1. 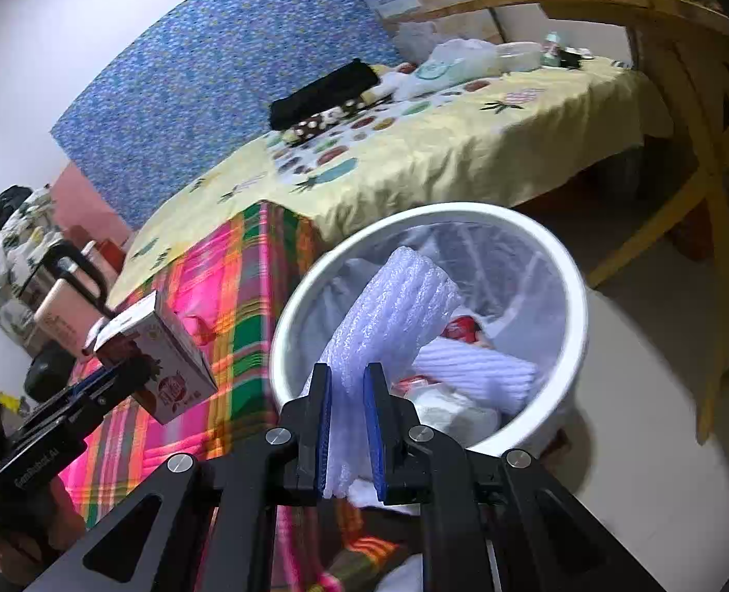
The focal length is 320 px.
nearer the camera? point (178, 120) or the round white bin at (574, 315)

round white bin at (574, 315)

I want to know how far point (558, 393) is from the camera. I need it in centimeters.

14.2

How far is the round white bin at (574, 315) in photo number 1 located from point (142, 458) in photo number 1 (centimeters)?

39.1

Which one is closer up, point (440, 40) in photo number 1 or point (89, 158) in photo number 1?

point (440, 40) in photo number 1

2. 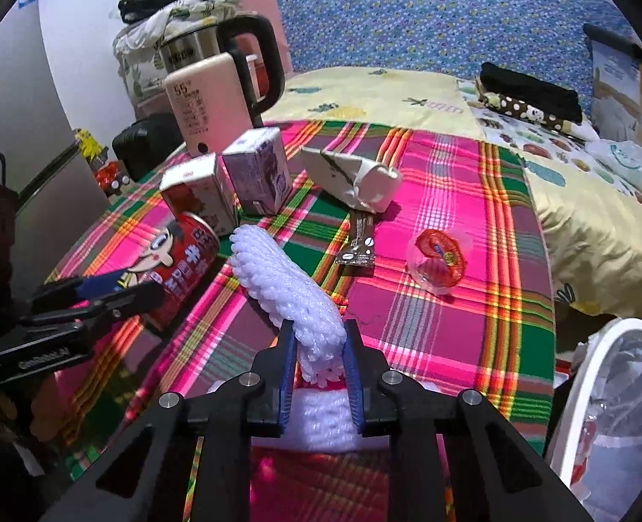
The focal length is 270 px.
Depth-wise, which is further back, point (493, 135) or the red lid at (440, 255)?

point (493, 135)

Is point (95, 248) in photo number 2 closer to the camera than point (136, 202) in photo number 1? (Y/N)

Y

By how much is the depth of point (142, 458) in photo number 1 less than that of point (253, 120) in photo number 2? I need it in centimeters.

14.4

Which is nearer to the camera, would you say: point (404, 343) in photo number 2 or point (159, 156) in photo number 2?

point (404, 343) in photo number 2

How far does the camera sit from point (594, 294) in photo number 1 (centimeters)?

67.2

